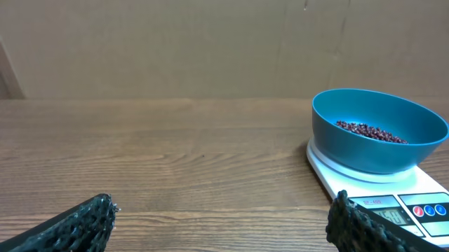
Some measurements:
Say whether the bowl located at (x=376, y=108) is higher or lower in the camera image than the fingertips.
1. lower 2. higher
2
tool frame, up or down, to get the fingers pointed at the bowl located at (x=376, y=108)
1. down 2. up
1
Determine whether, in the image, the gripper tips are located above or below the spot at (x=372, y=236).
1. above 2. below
1
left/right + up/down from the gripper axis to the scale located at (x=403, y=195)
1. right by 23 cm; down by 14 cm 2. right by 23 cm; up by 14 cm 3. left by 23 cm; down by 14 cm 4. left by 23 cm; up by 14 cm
1
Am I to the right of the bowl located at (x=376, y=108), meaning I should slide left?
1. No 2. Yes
1
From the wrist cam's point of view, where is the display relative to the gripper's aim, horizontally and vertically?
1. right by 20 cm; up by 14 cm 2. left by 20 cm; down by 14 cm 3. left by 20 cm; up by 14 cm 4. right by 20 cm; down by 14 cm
4
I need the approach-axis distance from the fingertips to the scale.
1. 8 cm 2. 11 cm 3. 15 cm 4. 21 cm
3
